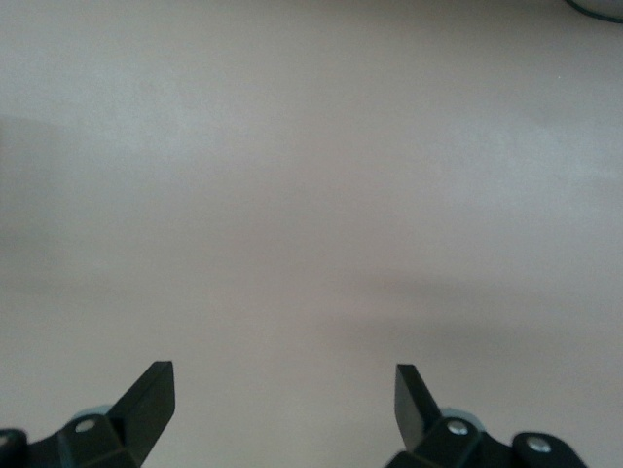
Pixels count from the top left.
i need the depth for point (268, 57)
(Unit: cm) 52.4 centimetres.
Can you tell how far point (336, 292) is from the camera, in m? 0.575 metres.
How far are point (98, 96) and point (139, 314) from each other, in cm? 32.1 centimetres.
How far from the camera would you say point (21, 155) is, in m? 0.531 metres.
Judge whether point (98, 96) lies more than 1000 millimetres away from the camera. No.
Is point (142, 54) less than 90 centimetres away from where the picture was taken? Yes.
